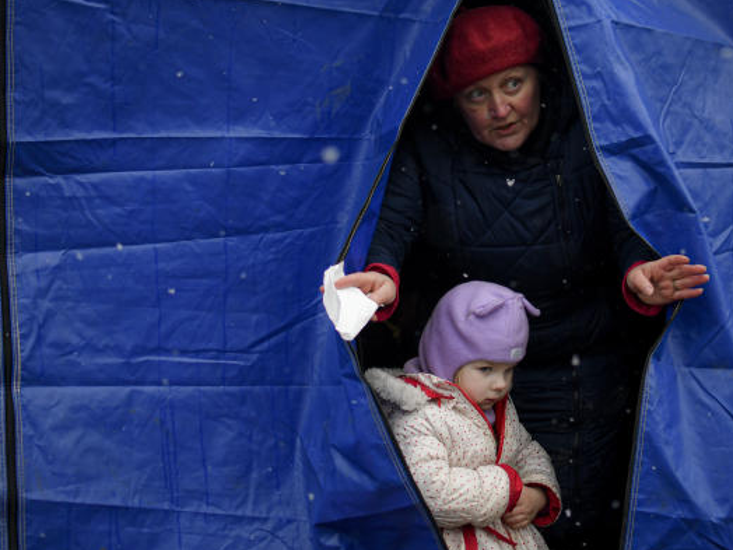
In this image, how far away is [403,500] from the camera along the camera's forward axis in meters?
2.11

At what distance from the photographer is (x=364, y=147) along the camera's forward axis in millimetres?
2150

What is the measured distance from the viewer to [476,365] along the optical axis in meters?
2.27

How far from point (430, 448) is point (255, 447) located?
35cm

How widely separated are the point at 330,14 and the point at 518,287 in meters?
0.76

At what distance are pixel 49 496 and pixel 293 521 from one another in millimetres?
490

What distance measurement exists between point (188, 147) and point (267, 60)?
0.23 metres

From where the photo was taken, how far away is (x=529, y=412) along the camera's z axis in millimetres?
2467

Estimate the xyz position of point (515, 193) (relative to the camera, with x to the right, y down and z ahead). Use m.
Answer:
(0.33, -0.18, 2.39)

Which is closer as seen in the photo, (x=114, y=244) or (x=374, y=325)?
(x=114, y=244)

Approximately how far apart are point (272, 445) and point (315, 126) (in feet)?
2.15

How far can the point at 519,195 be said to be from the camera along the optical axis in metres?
2.39

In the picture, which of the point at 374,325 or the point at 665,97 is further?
the point at 374,325

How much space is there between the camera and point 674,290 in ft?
6.82

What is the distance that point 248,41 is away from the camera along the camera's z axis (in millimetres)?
2108

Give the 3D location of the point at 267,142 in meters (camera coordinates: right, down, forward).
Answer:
(-0.20, -0.27, 2.13)

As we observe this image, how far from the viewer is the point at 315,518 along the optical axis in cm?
221

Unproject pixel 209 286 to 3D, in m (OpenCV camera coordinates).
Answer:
(-0.32, 0.02, 2.16)

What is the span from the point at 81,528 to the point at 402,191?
961 mm

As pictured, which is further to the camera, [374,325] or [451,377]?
[374,325]

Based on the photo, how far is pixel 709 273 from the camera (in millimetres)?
2112
